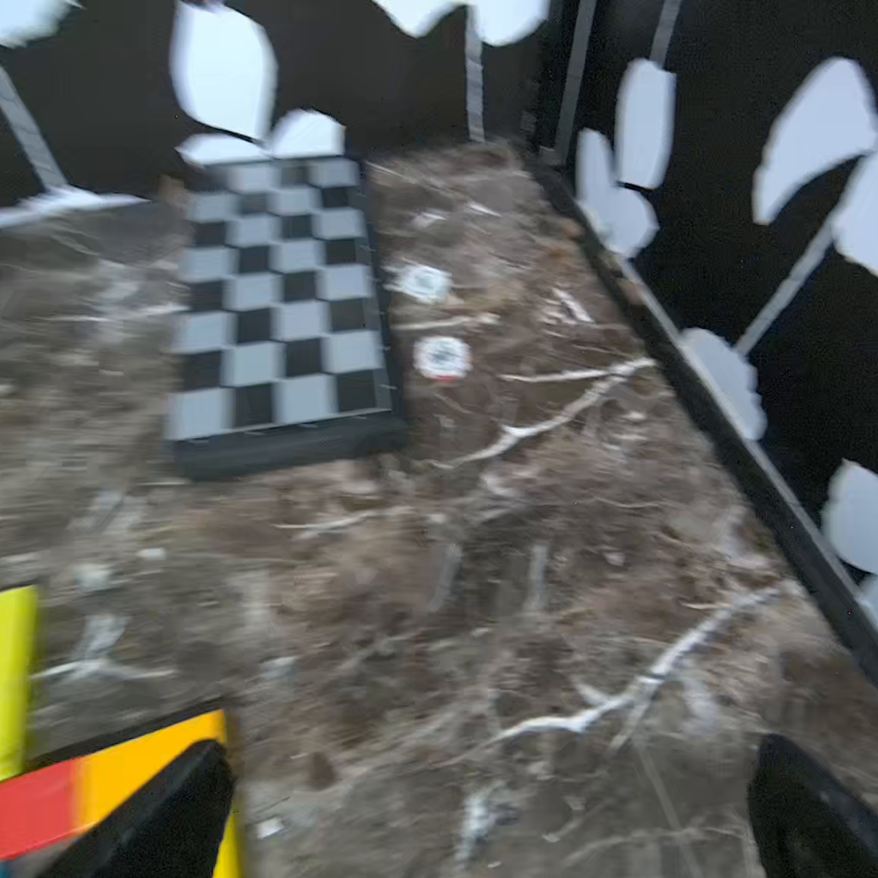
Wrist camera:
**Question:** Please give the horizontal and the vertical move that line up the jaws with the orange-yellow block near x=137, y=762. In centimeters, please. No need to be exact. Digits only. Positive means right and up.
**Answer:** -16, -13

**Question:** Distance the end effector must still advance to draw level with the orange-yellow block near x=137, y=762 in centimeters? No need to be exact. Digits only.
**Answer:** 9

